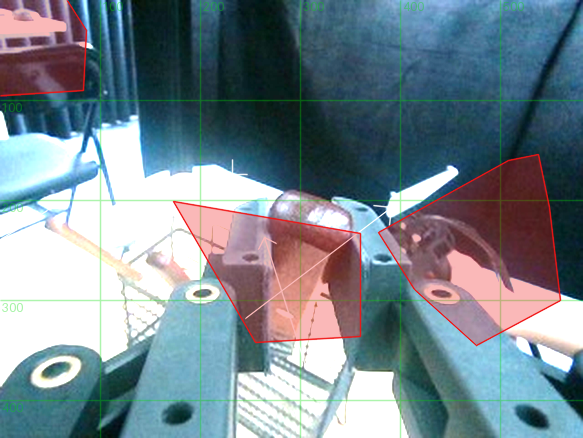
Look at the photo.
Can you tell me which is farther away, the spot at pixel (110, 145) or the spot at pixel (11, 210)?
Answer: The spot at pixel (110, 145)
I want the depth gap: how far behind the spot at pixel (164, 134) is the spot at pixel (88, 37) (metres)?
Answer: 0.70 m
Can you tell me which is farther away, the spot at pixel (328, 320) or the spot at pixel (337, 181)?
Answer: The spot at pixel (337, 181)
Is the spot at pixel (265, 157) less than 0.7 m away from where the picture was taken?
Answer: No
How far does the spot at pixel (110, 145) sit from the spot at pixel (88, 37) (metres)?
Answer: 0.64 m
